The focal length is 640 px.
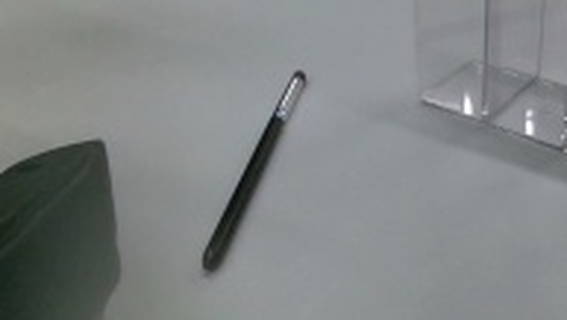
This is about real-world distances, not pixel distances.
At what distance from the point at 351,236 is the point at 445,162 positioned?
0.204 ft

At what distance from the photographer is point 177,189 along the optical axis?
0.298 metres

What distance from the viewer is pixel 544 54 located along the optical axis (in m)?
0.259

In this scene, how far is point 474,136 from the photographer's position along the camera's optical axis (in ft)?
0.982

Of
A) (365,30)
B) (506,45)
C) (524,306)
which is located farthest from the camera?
(365,30)

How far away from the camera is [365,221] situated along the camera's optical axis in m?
0.262

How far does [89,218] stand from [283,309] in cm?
15.5

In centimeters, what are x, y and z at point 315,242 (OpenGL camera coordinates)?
(1.4, -3.2, -25.6)

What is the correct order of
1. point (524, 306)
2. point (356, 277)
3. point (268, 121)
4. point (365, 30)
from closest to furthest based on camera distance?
1. point (524, 306)
2. point (356, 277)
3. point (268, 121)
4. point (365, 30)

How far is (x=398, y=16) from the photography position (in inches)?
16.74

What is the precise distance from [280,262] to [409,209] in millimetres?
58

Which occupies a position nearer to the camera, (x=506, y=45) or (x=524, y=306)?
(x=524, y=306)

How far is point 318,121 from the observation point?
1.077ft

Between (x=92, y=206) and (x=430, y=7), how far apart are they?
0.240 metres

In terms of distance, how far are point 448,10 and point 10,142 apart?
23.5cm

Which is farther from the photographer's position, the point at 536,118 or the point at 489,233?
the point at 536,118

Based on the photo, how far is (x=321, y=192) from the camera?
0.924 ft

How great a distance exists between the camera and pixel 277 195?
0.284 m

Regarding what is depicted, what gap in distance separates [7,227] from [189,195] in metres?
0.221

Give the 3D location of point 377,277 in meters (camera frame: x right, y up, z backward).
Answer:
(0.035, -0.043, -0.236)

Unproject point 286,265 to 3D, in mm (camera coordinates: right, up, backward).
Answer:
(2, -40, -249)

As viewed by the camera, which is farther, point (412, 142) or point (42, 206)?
point (412, 142)

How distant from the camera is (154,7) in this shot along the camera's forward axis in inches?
19.36
